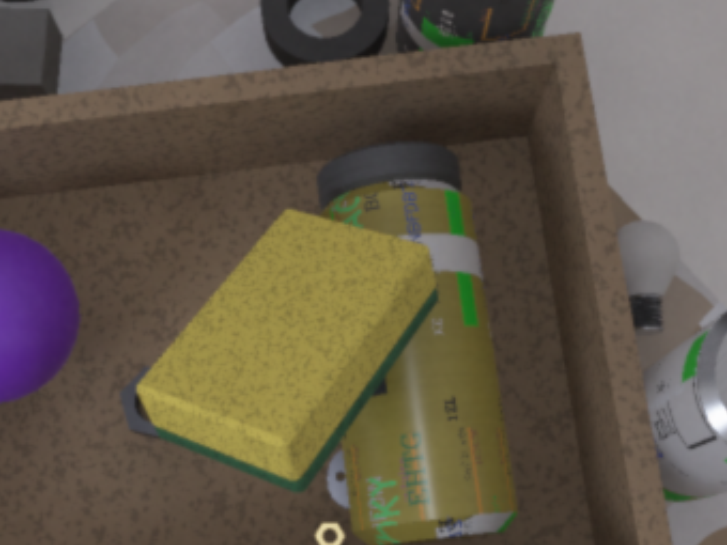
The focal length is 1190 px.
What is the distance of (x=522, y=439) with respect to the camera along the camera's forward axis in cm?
47.4

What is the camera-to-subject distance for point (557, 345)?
484 mm

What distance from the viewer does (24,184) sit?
48.5 cm

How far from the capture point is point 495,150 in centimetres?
50.5

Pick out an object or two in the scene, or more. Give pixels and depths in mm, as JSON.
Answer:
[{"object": "sponge", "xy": [291, 347], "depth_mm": 382}, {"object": "bulb", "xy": [646, 272], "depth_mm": 470}]

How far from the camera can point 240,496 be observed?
0.467 m

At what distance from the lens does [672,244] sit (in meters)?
0.472

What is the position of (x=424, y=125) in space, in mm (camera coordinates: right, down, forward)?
(24, -59, 479)

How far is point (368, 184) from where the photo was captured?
44.0 centimetres

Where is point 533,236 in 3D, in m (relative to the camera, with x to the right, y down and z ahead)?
(0.070, -0.015, 0.496)

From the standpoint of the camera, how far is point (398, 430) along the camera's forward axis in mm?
413

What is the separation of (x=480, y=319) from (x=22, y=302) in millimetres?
165
